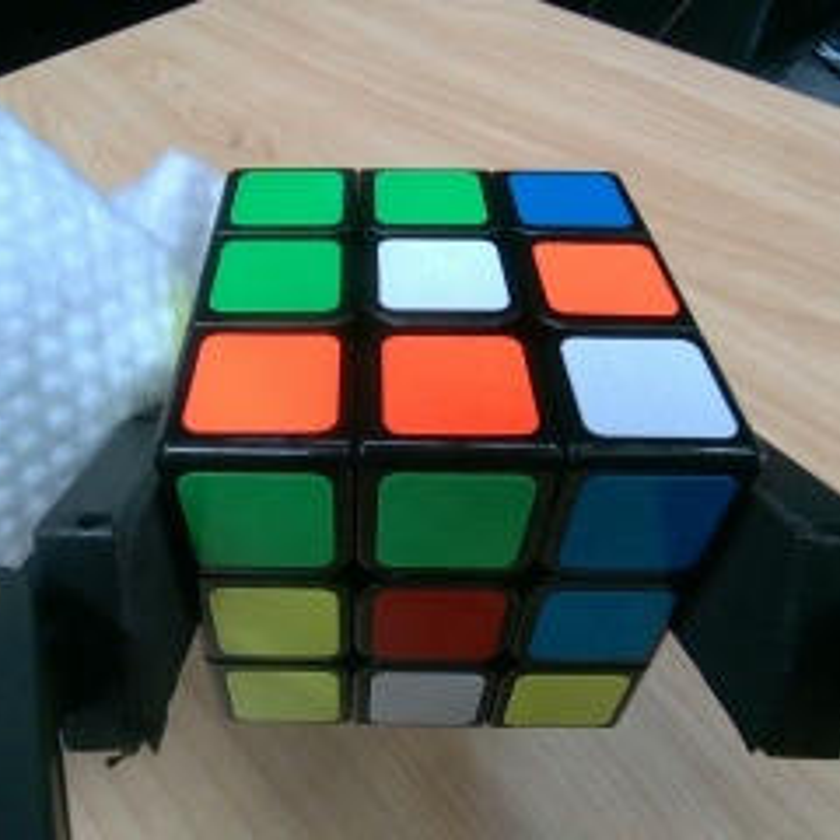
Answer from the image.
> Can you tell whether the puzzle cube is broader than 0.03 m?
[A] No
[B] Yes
B
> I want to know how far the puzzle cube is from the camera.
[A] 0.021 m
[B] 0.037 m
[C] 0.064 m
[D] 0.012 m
C
